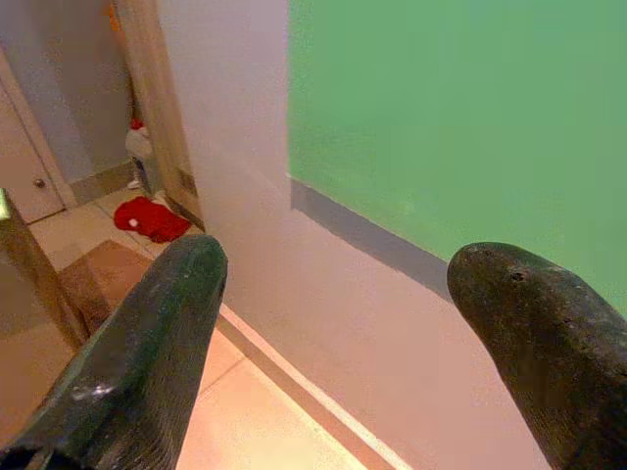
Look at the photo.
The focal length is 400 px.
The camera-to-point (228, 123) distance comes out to 0.55 meters.
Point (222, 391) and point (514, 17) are 0.85 meters apart.
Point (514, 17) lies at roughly 0.25 meters from the camera.
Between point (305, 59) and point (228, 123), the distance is 0.20 meters.
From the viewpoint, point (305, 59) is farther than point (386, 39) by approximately 0.07 meters.
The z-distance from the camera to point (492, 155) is 0.30 meters.
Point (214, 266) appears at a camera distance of 0.09 meters.
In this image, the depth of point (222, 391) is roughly 0.86 meters.
